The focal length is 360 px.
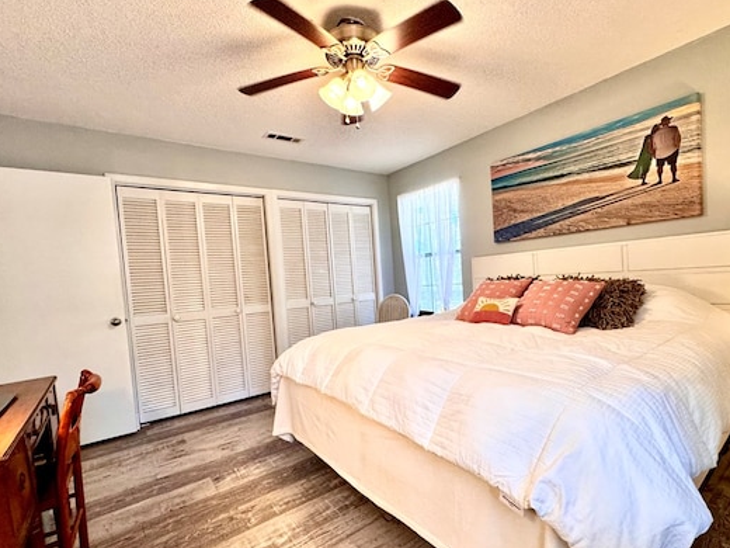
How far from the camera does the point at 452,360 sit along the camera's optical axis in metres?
1.41

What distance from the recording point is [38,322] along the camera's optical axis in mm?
2679

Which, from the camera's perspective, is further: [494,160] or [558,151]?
[494,160]

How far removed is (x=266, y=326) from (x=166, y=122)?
1.92 meters

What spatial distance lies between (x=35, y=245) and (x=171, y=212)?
3.02ft

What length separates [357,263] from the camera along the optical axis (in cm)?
431

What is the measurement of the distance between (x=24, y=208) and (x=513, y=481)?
11.0ft

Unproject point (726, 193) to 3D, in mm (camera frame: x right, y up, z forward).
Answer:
(2118, 470, 1980)

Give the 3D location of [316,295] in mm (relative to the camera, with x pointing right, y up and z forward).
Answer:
(-500, -250, 4001)

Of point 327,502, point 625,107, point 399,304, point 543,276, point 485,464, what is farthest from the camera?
point 399,304

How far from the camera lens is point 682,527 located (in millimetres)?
779

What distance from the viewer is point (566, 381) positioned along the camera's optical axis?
3.50 feet

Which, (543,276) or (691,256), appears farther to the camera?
(543,276)

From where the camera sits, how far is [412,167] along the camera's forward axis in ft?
13.9

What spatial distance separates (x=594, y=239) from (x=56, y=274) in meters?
3.86

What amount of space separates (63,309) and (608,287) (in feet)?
11.9

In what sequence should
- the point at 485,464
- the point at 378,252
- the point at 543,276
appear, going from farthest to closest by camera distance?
the point at 378,252 → the point at 543,276 → the point at 485,464

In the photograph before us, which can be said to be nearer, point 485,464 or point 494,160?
point 485,464

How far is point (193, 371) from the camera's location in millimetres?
3378

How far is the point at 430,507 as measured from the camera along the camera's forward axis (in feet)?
4.24

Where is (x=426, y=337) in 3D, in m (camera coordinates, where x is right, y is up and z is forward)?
(0.33, -0.34, 1.85)

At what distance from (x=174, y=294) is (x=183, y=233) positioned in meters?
0.53

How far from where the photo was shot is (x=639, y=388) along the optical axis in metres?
0.99
